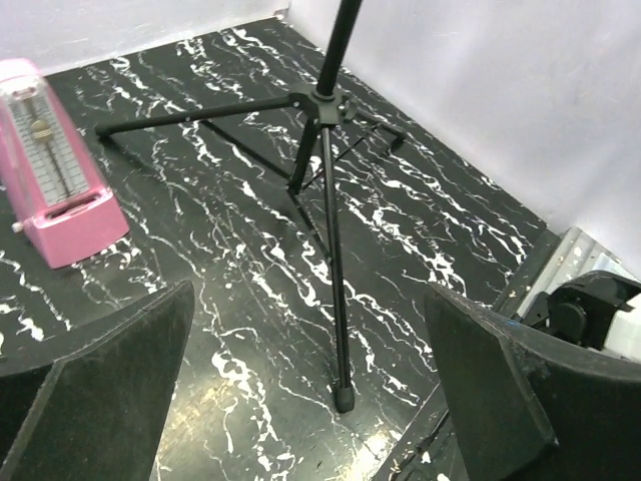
| the pink metronome forward distance from tips along the gripper's axis | 19.7 centimeters |
| side offset from the gripper to the pink metronome | Left 24.9 centimeters |
